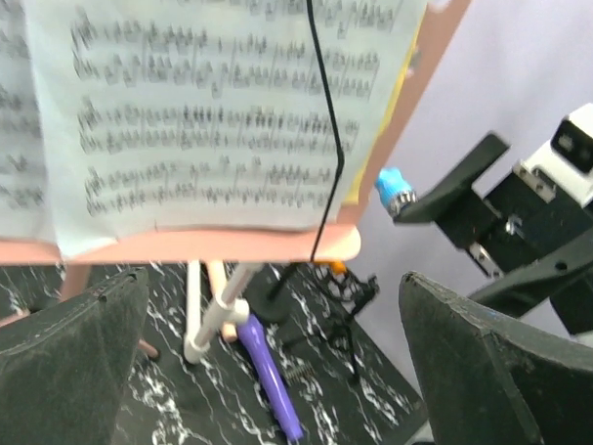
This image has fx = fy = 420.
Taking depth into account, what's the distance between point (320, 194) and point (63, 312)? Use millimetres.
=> approximately 231 mm
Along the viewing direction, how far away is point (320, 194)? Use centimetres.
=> approximately 31.3 cm
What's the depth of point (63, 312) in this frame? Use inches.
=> approximately 3.9 in
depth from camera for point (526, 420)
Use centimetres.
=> approximately 7.6 cm
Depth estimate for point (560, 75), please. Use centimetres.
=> approximately 67.5 cm
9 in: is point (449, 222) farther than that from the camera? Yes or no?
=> yes
